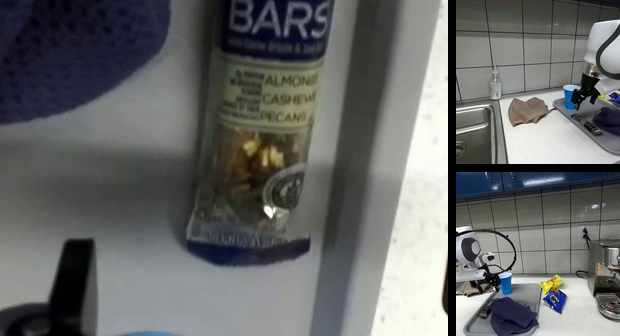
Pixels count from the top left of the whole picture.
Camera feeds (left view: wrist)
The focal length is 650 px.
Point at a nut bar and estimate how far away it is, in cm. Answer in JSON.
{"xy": [268, 84], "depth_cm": 20.1}
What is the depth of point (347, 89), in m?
0.219
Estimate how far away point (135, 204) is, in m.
0.250
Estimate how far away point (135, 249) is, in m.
0.260
